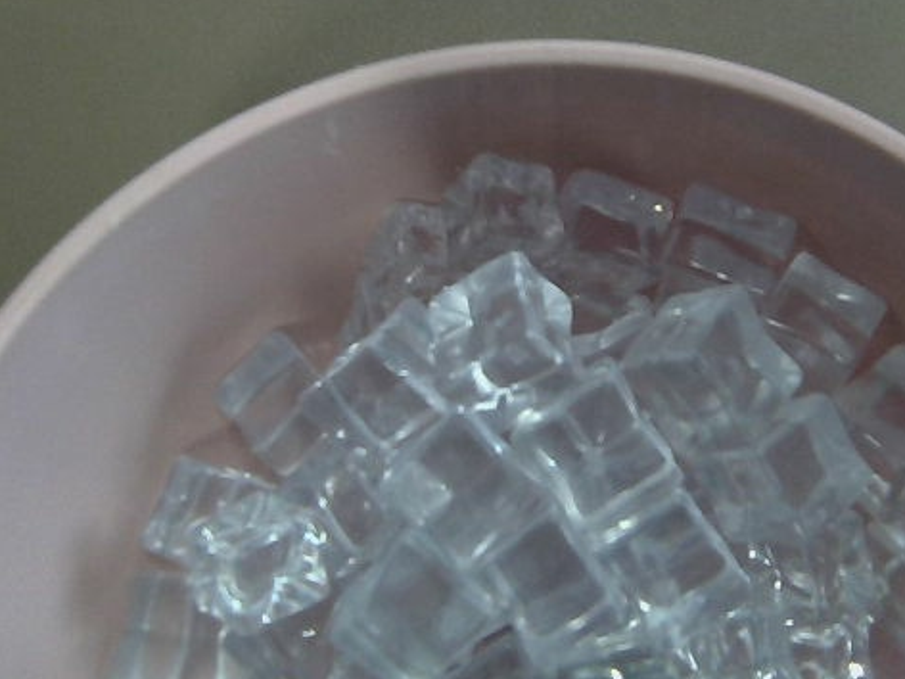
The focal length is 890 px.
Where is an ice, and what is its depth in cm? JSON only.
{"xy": [823, 317], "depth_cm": 17.1}
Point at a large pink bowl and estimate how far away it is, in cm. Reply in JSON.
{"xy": [81, 390], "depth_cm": 14.8}
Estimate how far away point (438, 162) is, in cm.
16.2
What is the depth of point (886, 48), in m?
0.23
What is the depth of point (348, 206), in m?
0.17
